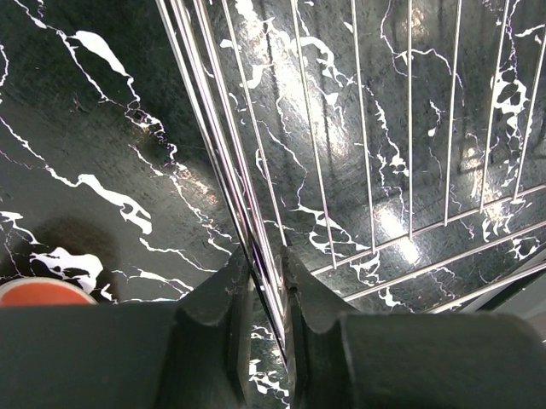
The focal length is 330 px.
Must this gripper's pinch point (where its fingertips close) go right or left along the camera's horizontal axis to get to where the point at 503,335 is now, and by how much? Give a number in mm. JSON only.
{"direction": "right", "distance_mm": 25}

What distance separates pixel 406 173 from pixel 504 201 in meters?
0.112

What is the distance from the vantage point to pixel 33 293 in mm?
191

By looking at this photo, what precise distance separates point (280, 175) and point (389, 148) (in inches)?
3.14

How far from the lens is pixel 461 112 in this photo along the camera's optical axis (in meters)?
0.232

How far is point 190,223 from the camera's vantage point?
0.712 feet

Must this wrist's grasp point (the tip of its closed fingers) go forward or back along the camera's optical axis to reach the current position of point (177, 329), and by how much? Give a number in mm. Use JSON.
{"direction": "back", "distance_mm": 109}

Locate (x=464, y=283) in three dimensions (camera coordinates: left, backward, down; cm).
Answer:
(-18.7, -32.3, 7.4)

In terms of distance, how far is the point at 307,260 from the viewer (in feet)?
0.844

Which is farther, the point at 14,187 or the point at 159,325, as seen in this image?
the point at 14,187

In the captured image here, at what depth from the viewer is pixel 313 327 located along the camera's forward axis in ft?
0.203

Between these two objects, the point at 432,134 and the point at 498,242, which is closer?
the point at 432,134

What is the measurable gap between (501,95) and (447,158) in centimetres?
5.5

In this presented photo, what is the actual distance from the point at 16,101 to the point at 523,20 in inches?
11.83

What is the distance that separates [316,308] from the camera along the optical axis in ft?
0.255

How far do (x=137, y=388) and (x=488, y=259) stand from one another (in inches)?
14.17

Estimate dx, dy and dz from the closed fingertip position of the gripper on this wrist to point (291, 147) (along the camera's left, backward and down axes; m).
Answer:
(-0.013, -0.062, -0.057)

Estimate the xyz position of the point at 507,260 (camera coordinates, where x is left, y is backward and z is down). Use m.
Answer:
(-0.230, -0.324, 0.052)

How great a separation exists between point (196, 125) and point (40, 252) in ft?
0.403

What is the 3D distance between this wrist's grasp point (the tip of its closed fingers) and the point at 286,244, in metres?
0.097

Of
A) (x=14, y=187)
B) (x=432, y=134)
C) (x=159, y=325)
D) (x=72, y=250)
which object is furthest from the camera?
(x=432, y=134)

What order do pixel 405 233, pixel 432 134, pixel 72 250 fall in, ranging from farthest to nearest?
pixel 405 233 > pixel 432 134 > pixel 72 250

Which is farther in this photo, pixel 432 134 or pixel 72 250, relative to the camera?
pixel 432 134

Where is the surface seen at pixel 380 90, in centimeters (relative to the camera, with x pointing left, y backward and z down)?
(-6.8, -21.0, -7.4)

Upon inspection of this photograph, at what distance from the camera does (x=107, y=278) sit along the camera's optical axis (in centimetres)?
21.9

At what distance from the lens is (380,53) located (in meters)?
0.199

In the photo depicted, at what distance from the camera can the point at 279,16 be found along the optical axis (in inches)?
6.93
